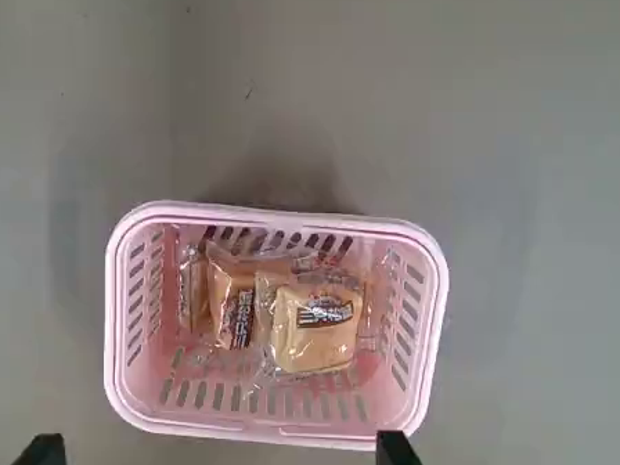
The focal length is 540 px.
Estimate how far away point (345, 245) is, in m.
0.568
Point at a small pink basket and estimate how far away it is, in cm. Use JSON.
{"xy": [162, 389], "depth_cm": 50.5}
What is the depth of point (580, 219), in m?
0.556
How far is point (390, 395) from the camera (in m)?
0.477
